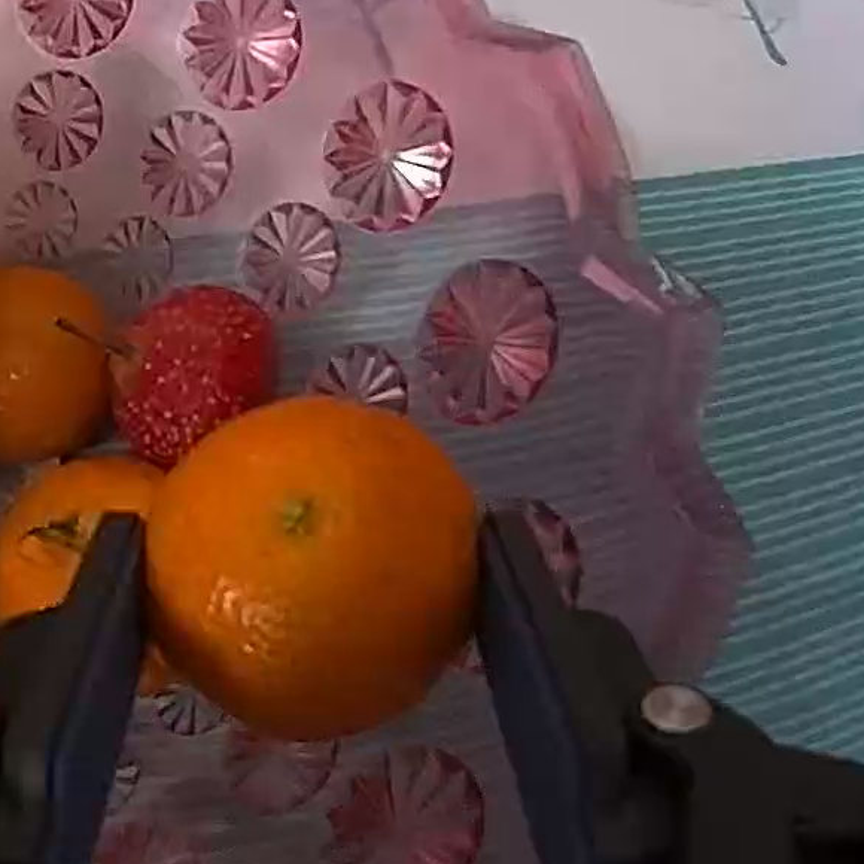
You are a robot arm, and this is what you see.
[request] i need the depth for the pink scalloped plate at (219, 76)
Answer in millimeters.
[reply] about 195 millimeters
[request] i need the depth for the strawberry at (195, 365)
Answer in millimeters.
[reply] about 160 millimeters
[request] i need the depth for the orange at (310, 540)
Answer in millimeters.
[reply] about 103 millimeters
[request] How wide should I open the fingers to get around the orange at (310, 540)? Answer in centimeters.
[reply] about 4.0 centimeters
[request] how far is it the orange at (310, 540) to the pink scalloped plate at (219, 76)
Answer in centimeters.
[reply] about 12.2 centimeters
